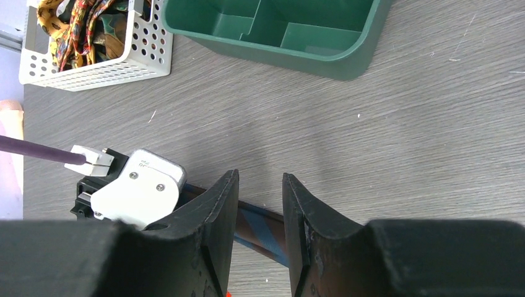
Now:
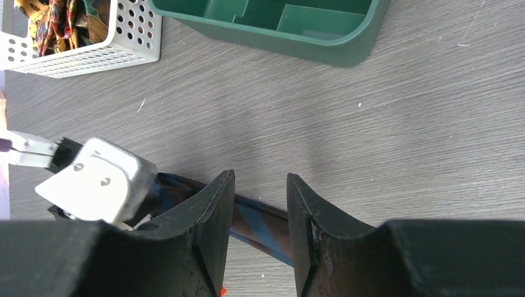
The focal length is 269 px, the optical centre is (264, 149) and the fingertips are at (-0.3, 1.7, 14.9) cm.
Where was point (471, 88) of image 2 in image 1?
[463, 100]
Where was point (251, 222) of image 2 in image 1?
[255, 227]
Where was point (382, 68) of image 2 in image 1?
[379, 81]
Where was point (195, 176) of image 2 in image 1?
[202, 183]
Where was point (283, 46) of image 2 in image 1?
[286, 61]
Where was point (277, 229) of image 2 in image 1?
[280, 234]
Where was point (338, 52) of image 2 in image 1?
[337, 66]
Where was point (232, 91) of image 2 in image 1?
[238, 103]
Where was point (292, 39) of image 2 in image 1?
[294, 55]
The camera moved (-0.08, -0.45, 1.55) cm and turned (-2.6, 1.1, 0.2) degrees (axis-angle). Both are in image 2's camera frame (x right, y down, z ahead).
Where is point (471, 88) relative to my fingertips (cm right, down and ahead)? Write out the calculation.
Match in image 1: (463, 100)
Lens distortion: small
Corrected for the turn = (463, 100) rotated by (2.6, -1.1, -0.2) degrees = (457, 87)
Shift in x = 457 - 471 = -14 px
Pixels from centre = 457 - 264 = 193 px
Depth = (focal length * move right - pixels from centre * move ahead) / shift = (269 * (-0.08) - 193 * 1.55) / (-14) = (-21.52 - 299.15) / (-14) = -320.67 / (-14) = 22.9 cm
Right of the camera: about 17.9 cm
Down from the camera: about -5.2 cm
From the fingertips = (right, down, depth) - fingertips = (17.9, -5.2, 22.9) - (-0.3, 1.7, 14.9) = (18.2, -6.9, 8.0) cm
If I closed now, would that point be between the fingertips? no
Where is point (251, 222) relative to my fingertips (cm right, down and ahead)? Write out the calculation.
Match in image 1: (255, 227)
Lens distortion: small
Corrected for the turn = (255, 227) rotated by (2.6, -1.1, -0.2) degrees = (250, 214)
Shift in y = 214 - 222 = -8 px, too small to triangulate
Estimated depth: about 29.2 cm
Right of the camera = (x - centre x) * depth / focal length = (251 - 264) * 29.2 / 269 = -1.4 cm
Down from the camera = (y - centre y) * depth / focal length = (222 - 149) * 29.2 / 269 = 7.9 cm
From the fingertips = (right, down, depth) - fingertips = (-1.4, 7.9, 29.2) - (-0.3, 1.7, 14.9) = (-1.1, 6.2, 14.3) cm
If I closed now, would that point be between the fingertips? no
